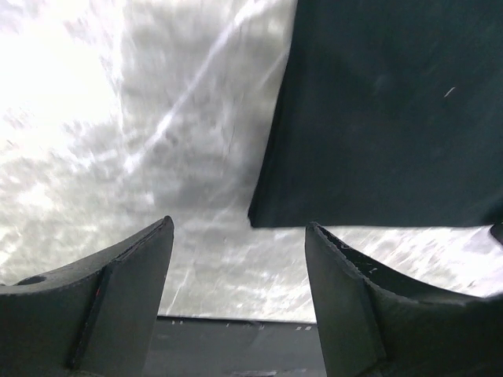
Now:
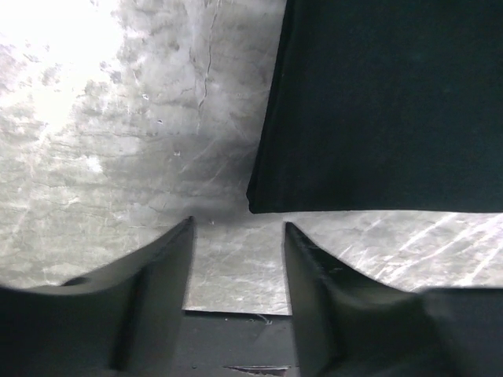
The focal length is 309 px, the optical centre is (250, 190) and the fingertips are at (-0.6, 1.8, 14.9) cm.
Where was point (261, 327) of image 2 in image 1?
[254, 333]
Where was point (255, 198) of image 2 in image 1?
[256, 220]
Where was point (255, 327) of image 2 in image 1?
[249, 333]
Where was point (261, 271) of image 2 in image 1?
[257, 280]
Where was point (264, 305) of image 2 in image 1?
[258, 310]
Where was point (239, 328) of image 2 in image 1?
[237, 334]
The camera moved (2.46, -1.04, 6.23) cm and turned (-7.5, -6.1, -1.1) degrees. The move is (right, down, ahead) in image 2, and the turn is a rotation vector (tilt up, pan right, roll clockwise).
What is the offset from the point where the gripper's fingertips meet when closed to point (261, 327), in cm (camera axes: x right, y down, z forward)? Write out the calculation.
In image 1: (254, 333)
Lens distortion: small
With the camera's turn undone = (254, 333) rotated by (7.5, 6.1, 1.1) degrees = (284, 288)
Disparity in y = 288 - 327 = -39 px
Pixels from centre = 288 - 190 = 98 px
Depth = (focal length * move down - pixels from centre * move ahead) / disparity = (309 * (-1.04) - 98 * 6.23) / (-39) = (-321.36 - 610.54) / (-39) = -931.9 / (-39) = 23.9 cm
Right of the camera = (x - centre x) * depth / focal length = (261 - 250) * 23.9 / 309 = 0.9 cm
Down from the camera = (y - centre y) * depth / focal length = (327 - 190) * 23.9 / 309 = 10.6 cm
From the fingertips = (right, down, depth) - fingertips = (0.9, 10.6, 23.9) - (-0.6, 1.8, 14.9) = (1.5, 8.8, 9.0) cm
Is that point where the fingertips would close? no
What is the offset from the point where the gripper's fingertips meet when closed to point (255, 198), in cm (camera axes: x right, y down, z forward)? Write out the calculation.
In image 1: (256, 220)
Lens distortion: small
With the camera's turn undone = (256, 220) rotated by (7.5, 6.1, 1.1) degrees = (289, 180)
Disparity in x = 289 - 255 = 34 px
Pixels from centre = 289 - 250 = 39 px
Depth = (focal length * move right - pixels from centre * move ahead) / disparity = (309 * 2.46 - 39 * 6.23) / 34 = (760.14 - 242.97) / 34 = 517.17 / 34 = 15.2 cm
Right of the camera = (x - centre x) * depth / focal length = (255 - 250) * 15.2 / 309 = 0.2 cm
Down from the camera = (y - centre y) * depth / focal length = (198 - 190) * 15.2 / 309 = 0.4 cm
From the fingertips = (right, down, depth) - fingertips = (0.2, 0.4, 15.2) - (-0.6, 1.8, 14.9) = (0.8, -1.4, 0.3) cm
Is that point where the fingertips would close? maybe
